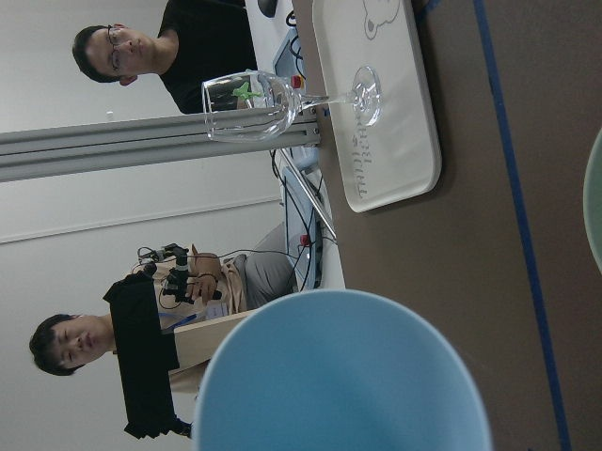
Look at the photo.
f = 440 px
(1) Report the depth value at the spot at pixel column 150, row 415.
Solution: 117.3 centimeters
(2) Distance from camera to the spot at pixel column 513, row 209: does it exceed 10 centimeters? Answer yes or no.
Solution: Yes
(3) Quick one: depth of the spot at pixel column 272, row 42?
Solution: 126.1 centimeters
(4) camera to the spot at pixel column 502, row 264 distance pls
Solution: 36.6 centimeters
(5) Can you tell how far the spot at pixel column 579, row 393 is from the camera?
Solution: 31.3 centimeters
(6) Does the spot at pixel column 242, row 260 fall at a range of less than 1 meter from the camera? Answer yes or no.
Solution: No
